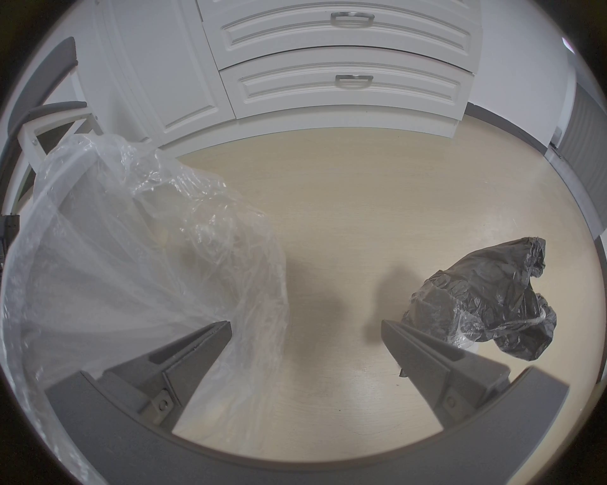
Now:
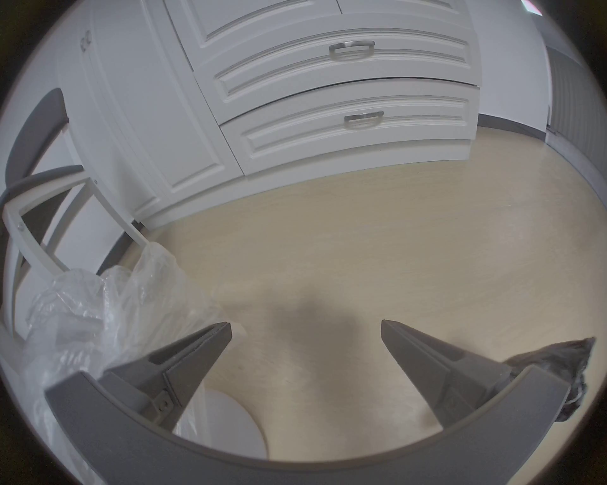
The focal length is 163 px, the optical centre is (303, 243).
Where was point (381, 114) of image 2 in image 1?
[371, 78]
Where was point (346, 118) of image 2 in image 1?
[337, 77]
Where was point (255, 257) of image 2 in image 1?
[236, 186]
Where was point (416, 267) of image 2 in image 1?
[373, 203]
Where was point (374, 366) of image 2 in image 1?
[322, 271]
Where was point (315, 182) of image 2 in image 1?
[301, 132]
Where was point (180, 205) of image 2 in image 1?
[171, 145]
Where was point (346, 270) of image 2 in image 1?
[312, 198]
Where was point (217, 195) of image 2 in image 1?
[208, 137]
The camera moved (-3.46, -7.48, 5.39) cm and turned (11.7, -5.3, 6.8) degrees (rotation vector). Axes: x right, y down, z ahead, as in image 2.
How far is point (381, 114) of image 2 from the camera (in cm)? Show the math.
Same point in image 1: (371, 78)
Lens distortion: too large to triangulate
Depth ≈ 33.9 cm
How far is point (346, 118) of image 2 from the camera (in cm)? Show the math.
Same point in image 1: (337, 77)
Lens distortion: too large to triangulate
Depth ≈ 36.5 cm
